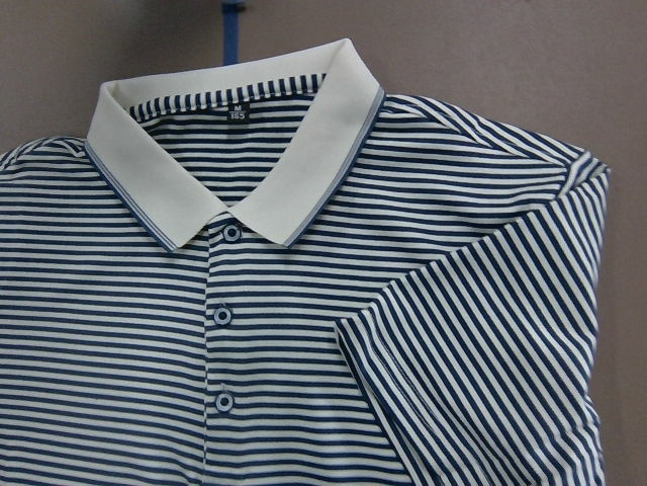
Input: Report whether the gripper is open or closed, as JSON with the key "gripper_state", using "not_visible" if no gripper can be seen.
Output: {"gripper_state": "not_visible"}
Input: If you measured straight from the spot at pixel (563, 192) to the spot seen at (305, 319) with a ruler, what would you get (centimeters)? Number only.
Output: 15.8
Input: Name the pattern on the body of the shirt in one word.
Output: Striped
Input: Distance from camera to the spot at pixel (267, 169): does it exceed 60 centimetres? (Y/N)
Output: N
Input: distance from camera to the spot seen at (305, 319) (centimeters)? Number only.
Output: 27.0
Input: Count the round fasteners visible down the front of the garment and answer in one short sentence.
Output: There are three buttons visible.
